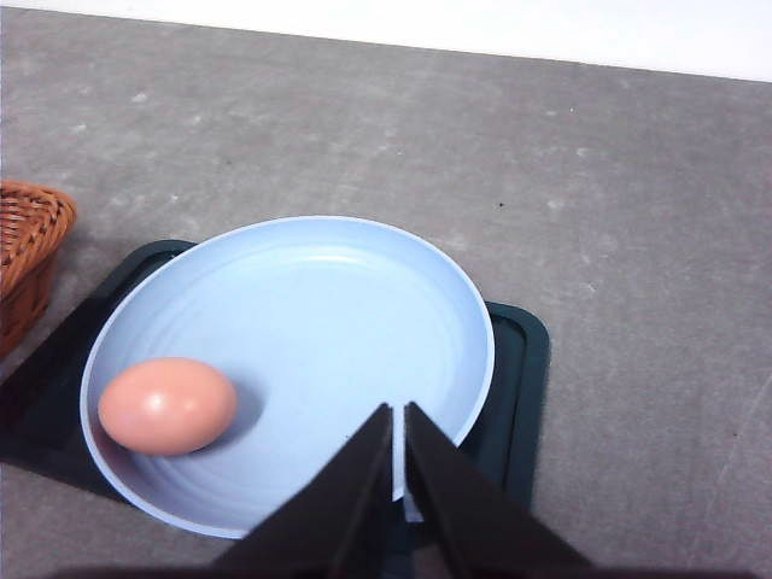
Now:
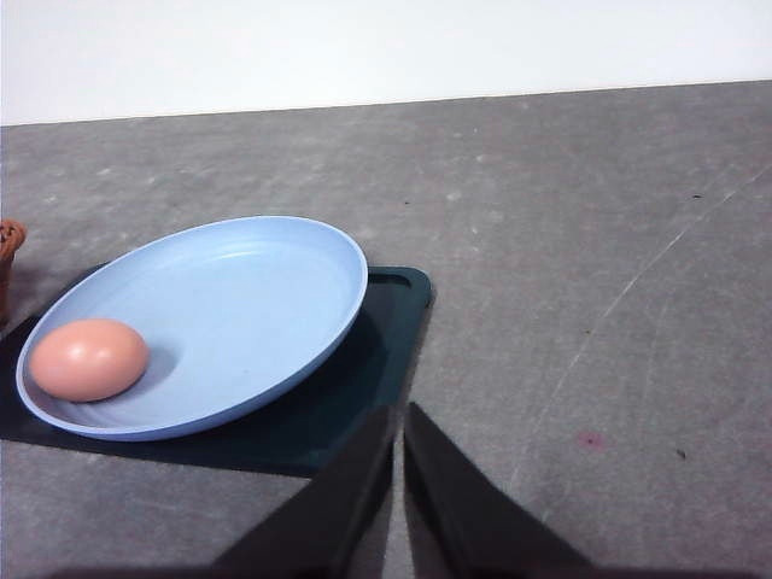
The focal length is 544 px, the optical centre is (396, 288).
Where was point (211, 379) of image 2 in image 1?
[306, 439]
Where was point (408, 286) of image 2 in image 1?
[522, 336]
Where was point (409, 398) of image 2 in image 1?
[537, 500]
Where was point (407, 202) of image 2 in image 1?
[501, 203]
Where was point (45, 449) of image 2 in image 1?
[113, 505]
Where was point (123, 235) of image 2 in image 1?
[173, 197]
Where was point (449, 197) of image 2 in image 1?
[550, 204]
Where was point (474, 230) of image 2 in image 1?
[586, 260]
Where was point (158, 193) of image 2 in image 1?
[207, 141]
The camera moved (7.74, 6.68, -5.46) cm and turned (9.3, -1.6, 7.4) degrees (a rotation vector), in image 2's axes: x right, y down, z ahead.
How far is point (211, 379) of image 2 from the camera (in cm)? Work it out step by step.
Same point in image 1: (306, 439)
Lens distortion: small
With the camera's turn undone = (306, 439) rotated by (-9.3, 1.6, -7.4) degrees = (344, 549)
Disparity in y = 549 - 379 = 170 px
Pixels from centre = 549 - 288 = 261 px
Depth = (focal length * move down - pixels from centre * move ahead) / disparity = (544 * 6.68 - 261 * (-5.46)) / 170 = (3633.92 - (-1425.06)) / 170 = 5058.98 / 170 = 29.8 cm
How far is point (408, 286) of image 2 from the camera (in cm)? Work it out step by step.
Same point in image 1: (522, 336)
Lens distortion: small
With the camera's turn undone = (522, 336) rotated by (-9.3, 1.6, -7.4) degrees = (553, 409)
Disparity in x = 553 - 408 = 145 px
Pixels from centre = 553 - 396 = 157 px
Depth = (focal length * move right - pixels from centre * move ahead) / disparity = (544 * 7.74 - 157 * (-5.46)) / 145 = (4210.56 - (-857.22)) / 145 = 5067.78 / 145 = 35.0 cm
